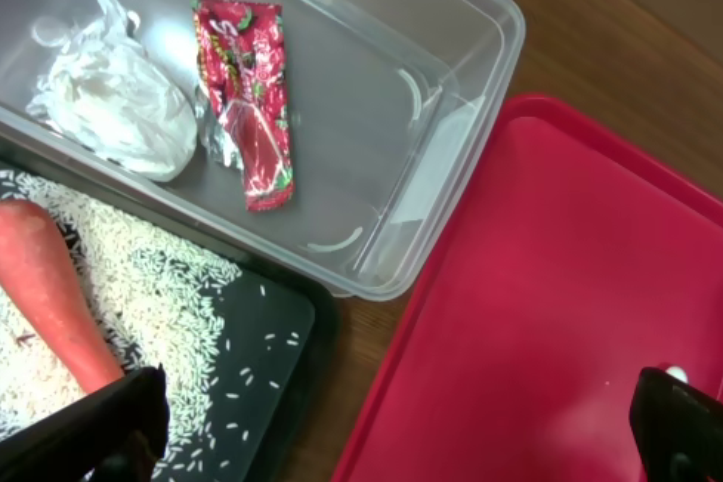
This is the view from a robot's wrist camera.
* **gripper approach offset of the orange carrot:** 14.1 cm
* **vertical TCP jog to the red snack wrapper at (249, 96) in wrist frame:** 1.0 cm up
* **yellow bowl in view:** false
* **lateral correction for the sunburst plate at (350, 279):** can't see any sunburst plate
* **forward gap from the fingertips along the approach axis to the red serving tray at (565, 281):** 24.4 cm
